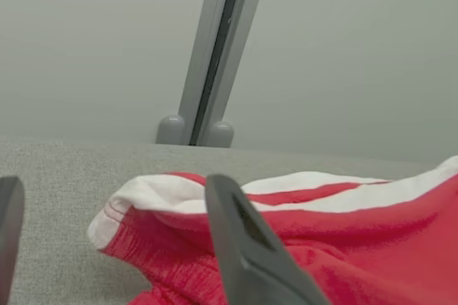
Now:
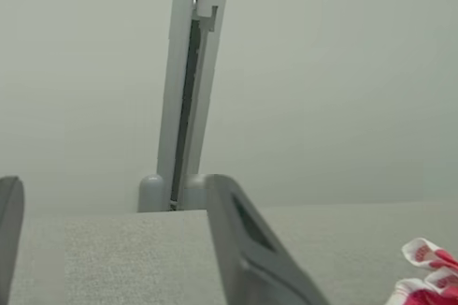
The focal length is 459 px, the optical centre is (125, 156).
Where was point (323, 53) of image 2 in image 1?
[378, 0]
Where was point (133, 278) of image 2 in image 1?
hidden
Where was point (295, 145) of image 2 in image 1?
[330, 99]
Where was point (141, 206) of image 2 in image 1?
[161, 142]
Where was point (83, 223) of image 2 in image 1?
[104, 144]
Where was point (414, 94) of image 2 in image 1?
out of view
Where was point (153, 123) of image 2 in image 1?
[182, 58]
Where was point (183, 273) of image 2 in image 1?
hidden
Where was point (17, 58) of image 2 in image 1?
out of view
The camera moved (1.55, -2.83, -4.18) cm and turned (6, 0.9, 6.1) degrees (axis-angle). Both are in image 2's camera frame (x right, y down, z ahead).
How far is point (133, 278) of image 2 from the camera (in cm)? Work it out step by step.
Same point in image 1: hidden, so can't triangulate
Depth by eye ~ 32.1 cm
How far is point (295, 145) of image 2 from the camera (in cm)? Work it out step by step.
Same point in image 1: (330, 99)
Lens distortion: small
Without the rotation = (330, 99) rotated by (-6, -0.9, -6.1) degrees = (315, 127)
Shift in x = 315 - 295 = 20 px
Pixels from centre = 315 - 125 = 190 px
Depth = (focal length * move right - pixels from centre * move ahead) / shift = (459 * 1.55 - 190 * (-4.18)) / 20 = (711.45 - (-794.2)) / 20 = 1505.65 / 20 = 75.3 cm
